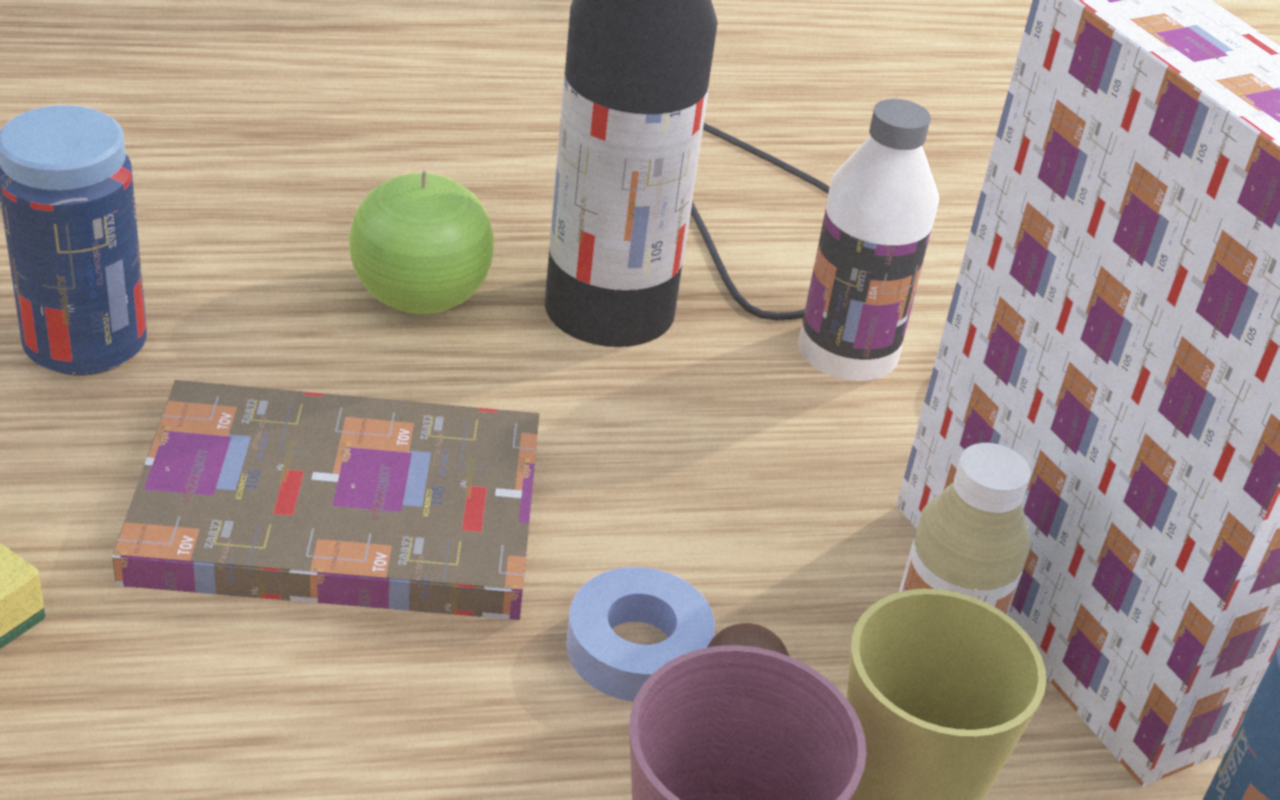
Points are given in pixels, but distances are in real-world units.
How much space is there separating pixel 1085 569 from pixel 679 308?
12.78 inches

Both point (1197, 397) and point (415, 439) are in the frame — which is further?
point (415, 439)

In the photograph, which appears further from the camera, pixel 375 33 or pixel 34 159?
pixel 375 33

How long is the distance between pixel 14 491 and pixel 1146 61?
55.4 cm

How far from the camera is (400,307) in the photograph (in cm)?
96.4

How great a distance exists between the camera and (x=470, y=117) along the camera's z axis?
3.800 ft

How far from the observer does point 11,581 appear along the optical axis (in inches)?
29.88

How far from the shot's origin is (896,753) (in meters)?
0.68

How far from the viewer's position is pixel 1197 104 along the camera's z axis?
65.4cm

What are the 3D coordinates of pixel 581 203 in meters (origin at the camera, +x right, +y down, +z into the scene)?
(-0.031, -0.105, 0.931)

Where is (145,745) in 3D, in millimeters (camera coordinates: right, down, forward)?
(-208, 145, 737)

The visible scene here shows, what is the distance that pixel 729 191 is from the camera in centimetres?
112.1

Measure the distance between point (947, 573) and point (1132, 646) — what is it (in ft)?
0.28

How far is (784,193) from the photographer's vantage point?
1126 millimetres

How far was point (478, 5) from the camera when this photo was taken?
128.1 cm

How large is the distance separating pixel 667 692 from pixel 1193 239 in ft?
0.87

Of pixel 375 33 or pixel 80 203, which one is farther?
pixel 375 33
